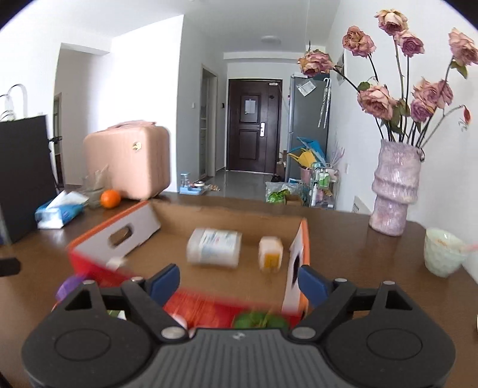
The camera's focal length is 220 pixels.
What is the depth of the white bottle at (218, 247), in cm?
36.5
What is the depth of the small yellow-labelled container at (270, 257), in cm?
35.2
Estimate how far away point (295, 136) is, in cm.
290.8
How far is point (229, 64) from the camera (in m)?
4.145
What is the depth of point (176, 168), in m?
2.966
